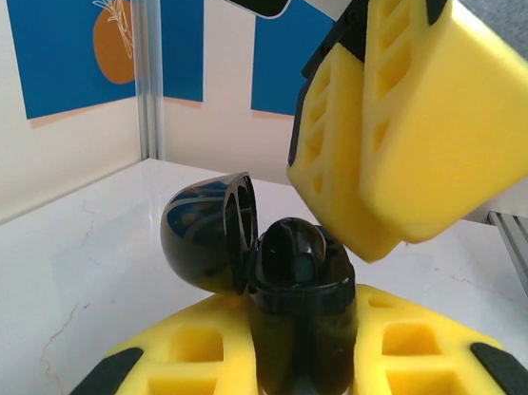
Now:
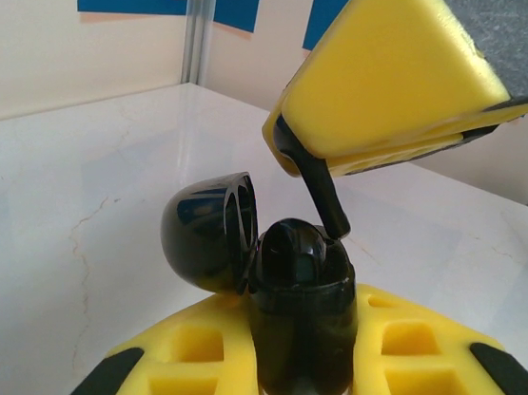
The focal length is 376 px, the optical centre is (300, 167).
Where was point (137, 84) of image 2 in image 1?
[97, 171]
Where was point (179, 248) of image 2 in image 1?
on the gripper
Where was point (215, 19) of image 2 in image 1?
[165, 94]
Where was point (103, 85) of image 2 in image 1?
[63, 180]
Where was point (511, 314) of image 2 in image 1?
hidden
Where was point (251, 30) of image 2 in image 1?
[201, 100]
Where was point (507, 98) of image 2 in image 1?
moved
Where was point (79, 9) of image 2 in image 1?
[28, 117]
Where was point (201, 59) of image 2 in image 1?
[157, 133]
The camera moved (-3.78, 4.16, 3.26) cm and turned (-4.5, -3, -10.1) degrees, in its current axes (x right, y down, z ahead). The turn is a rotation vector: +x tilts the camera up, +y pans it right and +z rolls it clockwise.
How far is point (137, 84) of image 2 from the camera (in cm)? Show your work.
Match in image 1: (97, 171)
Lens distortion: small
Corrected for the turn = (97, 171) rotated by (4.5, 3, 10.1) degrees = (126, 109)
Parallax in y = 109 - 84 = 25 px
Pixels from centre = 109 - 167 = -58 px
Depth = (focal length * move down - pixels from centre * move ahead) / parallax = (376 * 4.16 - (-58) * 3.26) / 25 = (1564.16 - (-189.08)) / 25 = 1753.24 / 25 = 70.1 cm
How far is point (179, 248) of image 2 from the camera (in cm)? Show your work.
Match in image 1: it moves with the camera, so can't triangulate
Depth by eye: about 6.8 cm
